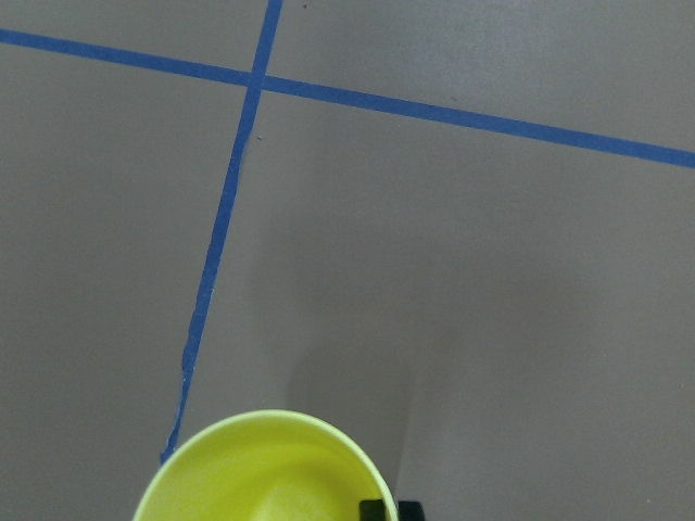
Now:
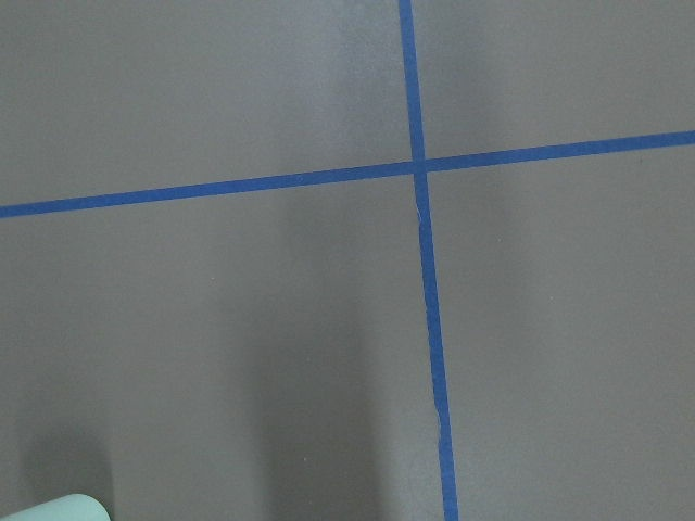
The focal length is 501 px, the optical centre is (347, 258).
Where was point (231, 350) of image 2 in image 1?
[585, 345]
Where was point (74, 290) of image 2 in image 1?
[400, 217]
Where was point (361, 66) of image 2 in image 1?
out of view
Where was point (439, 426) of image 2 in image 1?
out of view
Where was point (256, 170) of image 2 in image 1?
[672, 139]
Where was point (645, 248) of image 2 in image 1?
out of view
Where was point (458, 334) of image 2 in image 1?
out of view
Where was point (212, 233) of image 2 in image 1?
[596, 199]
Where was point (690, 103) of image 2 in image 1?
out of view
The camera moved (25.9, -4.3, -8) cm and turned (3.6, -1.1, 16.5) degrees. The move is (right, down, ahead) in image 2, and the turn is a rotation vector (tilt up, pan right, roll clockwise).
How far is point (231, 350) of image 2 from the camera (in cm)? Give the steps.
Same point in image 1: (585, 345)
Lens distortion: small
Corrected for the turn = (585, 345) rotated by (-3.6, 1.1, -16.5) degrees = (619, 304)
Parallax in x = 619 - 231 = 388 px
Pixels from centre = 619 - 347 = 272 px
Depth = (focal length * move right - pixels from centre * move ahead) / parallax = (501 * 25.9 - 272 * (-8)) / 388 = (12975.9 - (-2176)) / 388 = 15151.9 / 388 = 39.1 cm
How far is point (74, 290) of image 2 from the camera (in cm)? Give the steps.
Same point in image 1: (400, 217)
Lens distortion: small
Corrected for the turn = (400, 217) rotated by (-3.6, 1.1, -16.5) degrees = (400, 233)
Parallax in x = 400 - 74 = 326 px
Pixels from centre = 400 - 347 = 53 px
Depth = (focal length * move right - pixels from centre * move ahead) / parallax = (501 * 25.9 - 53 * (-8)) / 326 = (12975.9 - (-424)) / 326 = 13399.9 / 326 = 41.1 cm
